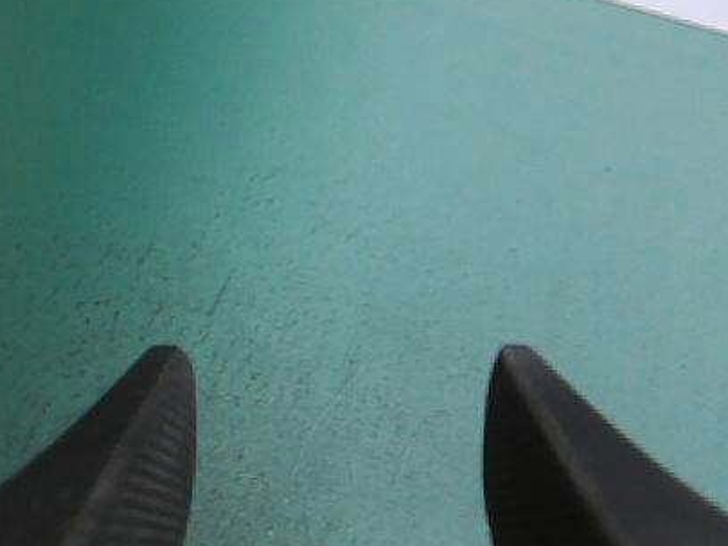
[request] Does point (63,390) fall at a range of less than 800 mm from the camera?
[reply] Yes.
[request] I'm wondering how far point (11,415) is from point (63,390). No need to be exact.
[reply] Estimated: 26 mm.
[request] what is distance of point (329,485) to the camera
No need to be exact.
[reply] Depth: 451 mm.
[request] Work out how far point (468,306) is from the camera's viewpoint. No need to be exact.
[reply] Roughly 500 mm.
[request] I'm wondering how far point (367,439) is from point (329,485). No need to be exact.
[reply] Best guess: 30 mm.
